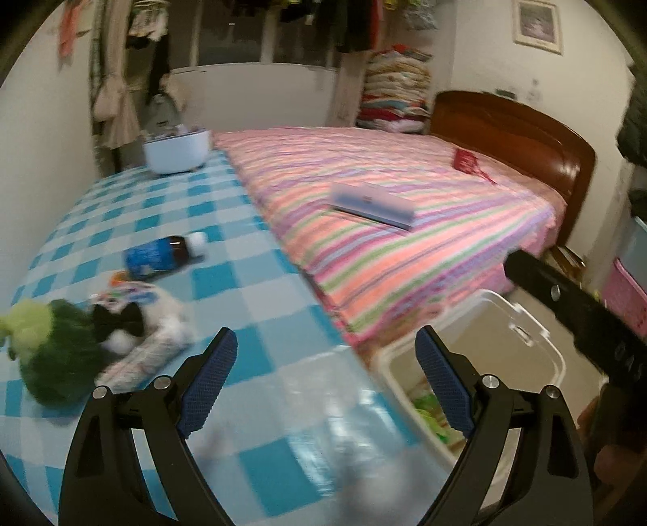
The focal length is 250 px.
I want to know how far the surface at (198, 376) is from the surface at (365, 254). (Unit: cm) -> approx. 28.8 centimeters
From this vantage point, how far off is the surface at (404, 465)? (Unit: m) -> approx. 0.131 meters
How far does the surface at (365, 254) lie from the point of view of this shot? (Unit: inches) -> approx. 13.3 inches
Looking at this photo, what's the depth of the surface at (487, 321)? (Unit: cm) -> approx. 28.8 centimeters
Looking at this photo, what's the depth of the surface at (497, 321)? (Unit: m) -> approx. 0.275 meters
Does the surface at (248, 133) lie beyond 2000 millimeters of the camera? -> no
